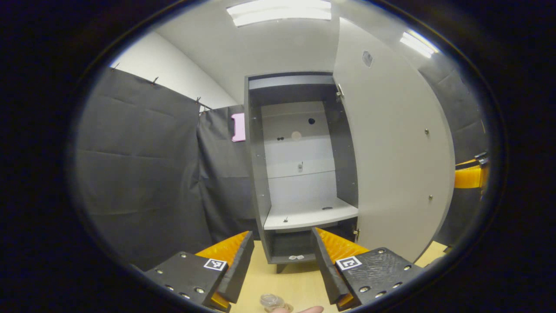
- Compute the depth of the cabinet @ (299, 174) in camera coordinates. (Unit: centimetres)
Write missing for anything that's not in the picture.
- From the lens, the cabinet @ (299, 174) is about 70.3 centimeters away.
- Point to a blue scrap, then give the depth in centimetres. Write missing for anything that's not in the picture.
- missing
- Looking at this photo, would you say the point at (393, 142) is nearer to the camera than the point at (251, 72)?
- Yes
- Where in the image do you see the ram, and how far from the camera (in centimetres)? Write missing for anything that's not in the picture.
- missing
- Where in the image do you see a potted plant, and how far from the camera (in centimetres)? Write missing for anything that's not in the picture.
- missing
